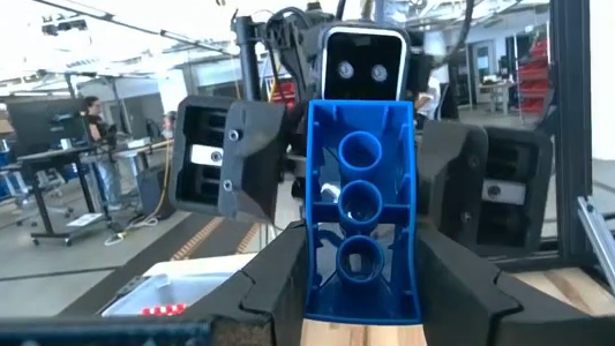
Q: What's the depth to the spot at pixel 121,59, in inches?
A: 190.5 inches.
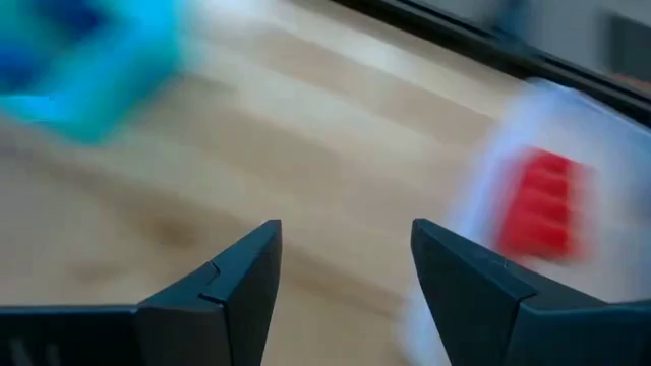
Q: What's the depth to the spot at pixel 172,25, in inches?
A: 8.3 inches.
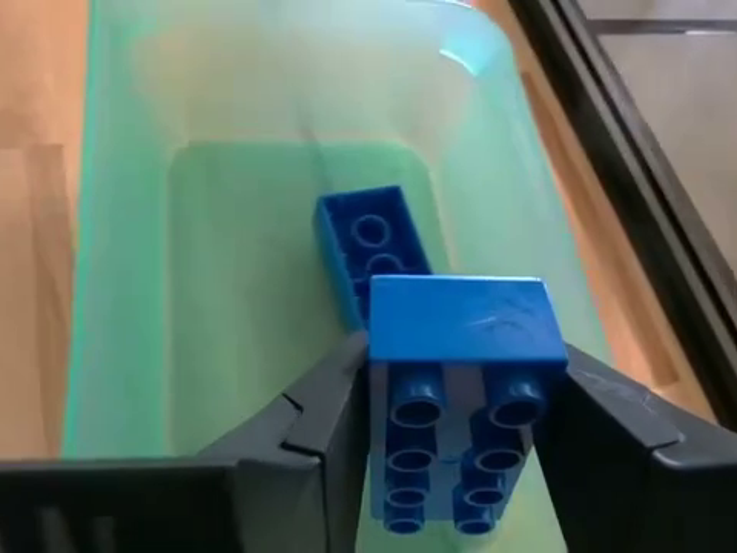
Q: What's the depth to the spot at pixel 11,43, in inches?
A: 8.2 inches.
